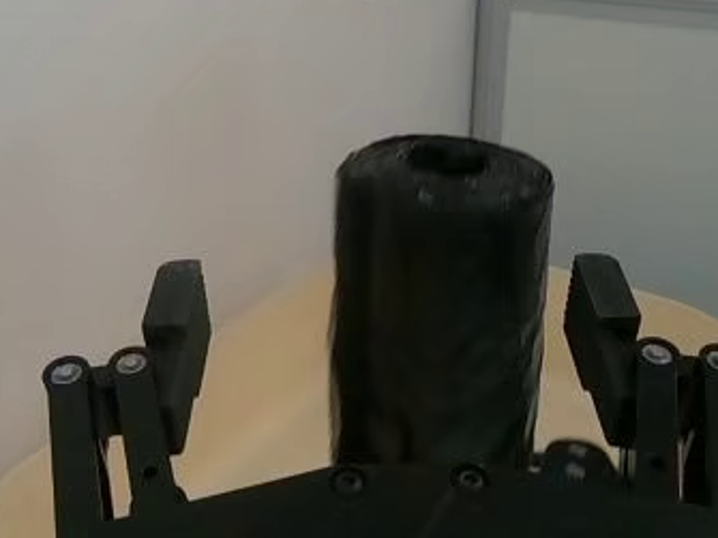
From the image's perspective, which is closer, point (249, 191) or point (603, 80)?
point (249, 191)

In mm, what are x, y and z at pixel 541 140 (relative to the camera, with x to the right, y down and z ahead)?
(179, -127, 824)

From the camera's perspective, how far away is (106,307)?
18.53 inches

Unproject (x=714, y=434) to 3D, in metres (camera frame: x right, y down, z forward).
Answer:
(0.060, 0.028, 0.142)

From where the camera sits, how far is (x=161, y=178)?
48.4 centimetres

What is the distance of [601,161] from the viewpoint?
804mm

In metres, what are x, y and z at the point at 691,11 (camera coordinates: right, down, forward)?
(0.288, -0.222, 0.714)

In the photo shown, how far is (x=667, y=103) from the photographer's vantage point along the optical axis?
756 millimetres

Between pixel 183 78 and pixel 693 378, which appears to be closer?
pixel 693 378

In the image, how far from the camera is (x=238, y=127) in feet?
1.74

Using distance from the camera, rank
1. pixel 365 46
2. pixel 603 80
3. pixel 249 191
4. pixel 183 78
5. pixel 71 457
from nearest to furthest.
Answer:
pixel 71 457 → pixel 183 78 → pixel 249 191 → pixel 365 46 → pixel 603 80

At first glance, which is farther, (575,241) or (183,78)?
(575,241)

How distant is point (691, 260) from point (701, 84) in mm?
168

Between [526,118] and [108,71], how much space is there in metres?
0.49

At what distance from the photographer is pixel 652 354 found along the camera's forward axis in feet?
0.50

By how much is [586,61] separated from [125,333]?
50.5 cm

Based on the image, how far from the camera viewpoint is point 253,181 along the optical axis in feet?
1.83

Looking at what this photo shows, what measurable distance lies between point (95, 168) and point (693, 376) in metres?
0.35

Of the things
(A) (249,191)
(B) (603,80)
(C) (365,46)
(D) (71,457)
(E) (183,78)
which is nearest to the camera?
(D) (71,457)

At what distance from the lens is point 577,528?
0.365 ft

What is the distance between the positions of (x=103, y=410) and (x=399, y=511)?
6.3cm

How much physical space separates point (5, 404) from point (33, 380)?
0.72 inches

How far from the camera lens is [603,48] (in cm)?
76.4
